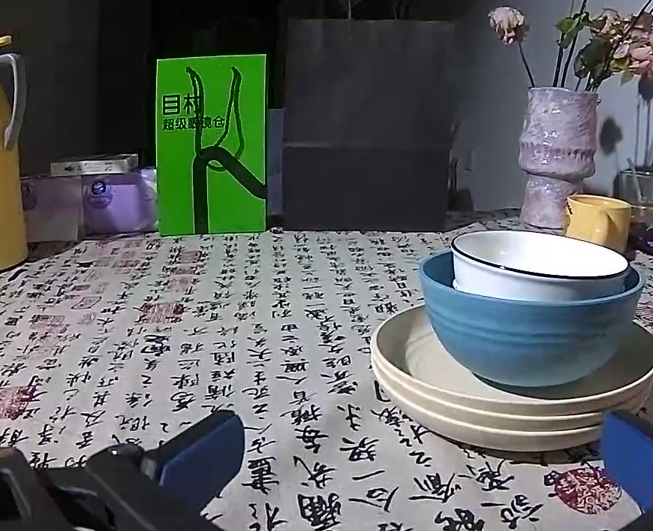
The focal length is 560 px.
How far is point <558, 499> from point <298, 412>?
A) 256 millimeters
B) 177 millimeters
B) 177 millimeters

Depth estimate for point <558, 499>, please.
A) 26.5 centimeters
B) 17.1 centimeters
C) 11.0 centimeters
A) 26.5 centimeters

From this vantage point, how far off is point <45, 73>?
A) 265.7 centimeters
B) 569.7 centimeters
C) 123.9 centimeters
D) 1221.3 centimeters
A) 265.7 centimeters

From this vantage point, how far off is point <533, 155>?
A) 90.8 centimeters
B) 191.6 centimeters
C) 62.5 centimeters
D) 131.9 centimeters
A) 90.8 centimeters

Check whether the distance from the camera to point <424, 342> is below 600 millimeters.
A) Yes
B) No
A) Yes

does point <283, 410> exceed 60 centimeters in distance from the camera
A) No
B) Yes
A) No

